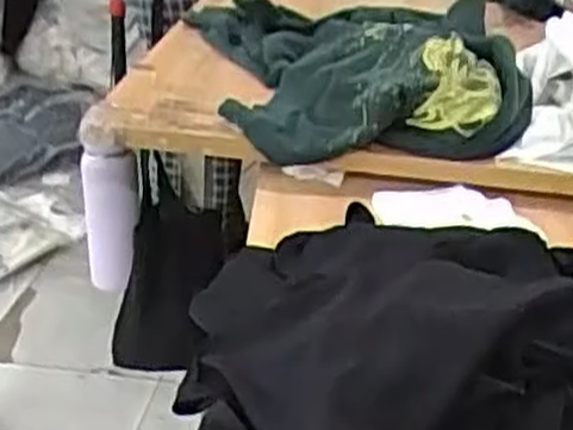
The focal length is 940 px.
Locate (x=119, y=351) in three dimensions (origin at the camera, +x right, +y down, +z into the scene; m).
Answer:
(-0.239, 0.198, 1.371)

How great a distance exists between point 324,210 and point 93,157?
35.6cm

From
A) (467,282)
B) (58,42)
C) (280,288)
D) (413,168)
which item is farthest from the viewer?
(58,42)

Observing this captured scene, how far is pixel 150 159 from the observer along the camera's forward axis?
1.14 meters

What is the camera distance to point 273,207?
105.5cm

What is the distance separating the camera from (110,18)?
2.36 m

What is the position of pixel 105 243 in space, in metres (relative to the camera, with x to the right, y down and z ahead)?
(-0.248, 0.039, 1.312)

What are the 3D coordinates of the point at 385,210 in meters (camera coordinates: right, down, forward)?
(0.118, -0.006, 1.113)

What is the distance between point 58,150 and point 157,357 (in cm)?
107.3

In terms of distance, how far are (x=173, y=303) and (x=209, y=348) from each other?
52.9 cm

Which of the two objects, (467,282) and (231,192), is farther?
(231,192)

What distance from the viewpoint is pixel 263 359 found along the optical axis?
29.79 inches

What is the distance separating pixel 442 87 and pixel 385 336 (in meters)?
0.47

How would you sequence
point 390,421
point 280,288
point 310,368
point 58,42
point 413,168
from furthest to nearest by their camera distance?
point 58,42 > point 413,168 > point 280,288 > point 310,368 > point 390,421

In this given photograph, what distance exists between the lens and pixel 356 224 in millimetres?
939

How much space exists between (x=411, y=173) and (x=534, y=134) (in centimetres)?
17.9

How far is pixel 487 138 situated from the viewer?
111.2 cm

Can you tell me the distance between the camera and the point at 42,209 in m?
2.28

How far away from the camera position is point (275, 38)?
4.319ft

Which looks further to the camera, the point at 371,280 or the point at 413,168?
the point at 413,168

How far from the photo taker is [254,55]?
4.202 feet

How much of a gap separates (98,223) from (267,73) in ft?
1.02
